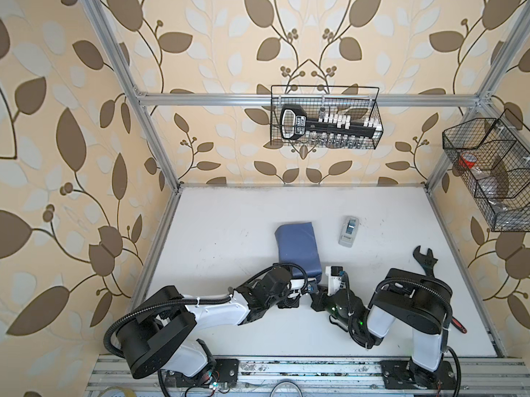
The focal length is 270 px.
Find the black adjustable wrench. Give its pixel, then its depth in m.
(427, 262), 0.967 m
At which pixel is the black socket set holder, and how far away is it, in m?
(295, 125), 0.858 m
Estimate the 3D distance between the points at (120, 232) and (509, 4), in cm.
133.5
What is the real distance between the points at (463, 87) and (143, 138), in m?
1.159
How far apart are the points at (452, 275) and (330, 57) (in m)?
0.852
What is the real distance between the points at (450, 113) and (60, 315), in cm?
135.4
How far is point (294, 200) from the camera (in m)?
1.238
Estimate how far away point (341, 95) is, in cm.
93.5
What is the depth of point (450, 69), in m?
0.862
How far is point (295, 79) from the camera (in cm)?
89.1
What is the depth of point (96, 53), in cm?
78.4
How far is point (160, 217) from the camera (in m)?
1.173
